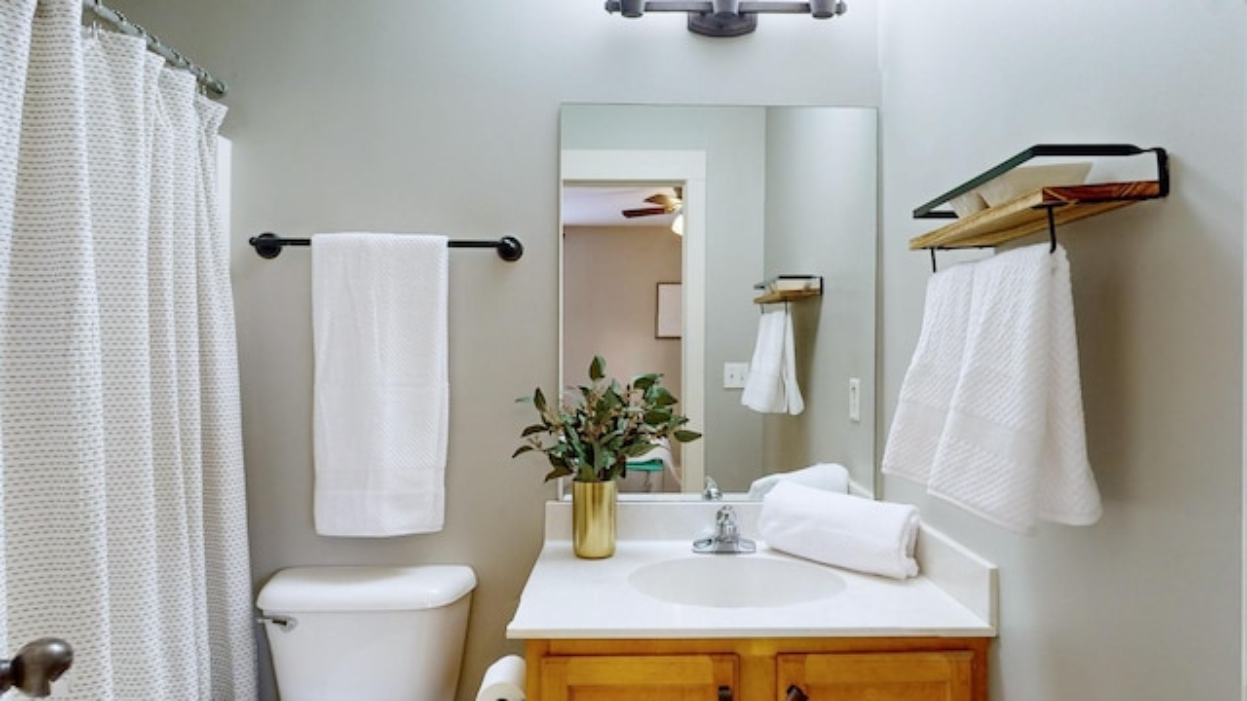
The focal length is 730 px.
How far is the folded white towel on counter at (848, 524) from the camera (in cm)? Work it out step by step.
Edge pixels: (759, 513), (915, 545)
True size ≈ 33.9 cm
Size in the image = √((915 − 759)² + (545 − 513)²) = 159 px
Depth = focal length × true size ÷ size in the image = 730 × 33.9 ÷ 159 = 155.6 cm
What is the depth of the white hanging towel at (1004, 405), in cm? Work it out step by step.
Edge pixels: (985, 259), (1022, 531)
True size ≈ 35.5 cm
Size in the image = √((1022 − 985)² + (531 − 259)²) = 275 px
Depth = focal length × true size ÷ size in the image = 730 × 35.5 ÷ 275 = 94.2 cm
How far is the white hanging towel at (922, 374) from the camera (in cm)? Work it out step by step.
Edge pixels: (961, 264), (904, 479)
True size ≈ 36.5 cm
Size in the image = √((961 − 904)² + (479 − 264)²) = 222 px
Depth = focal length × true size ÷ size in the image = 730 × 36.5 ÷ 222 = 120.0 cm
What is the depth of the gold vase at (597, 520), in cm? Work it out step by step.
Edge pixels: (594, 481), (594, 560)
True size ≈ 17.6 cm
Size in the image = 560 − 481 = 79 px
Depth = focal length × true size ÷ size in the image = 730 × 17.6 ÷ 79 = 162.6 cm
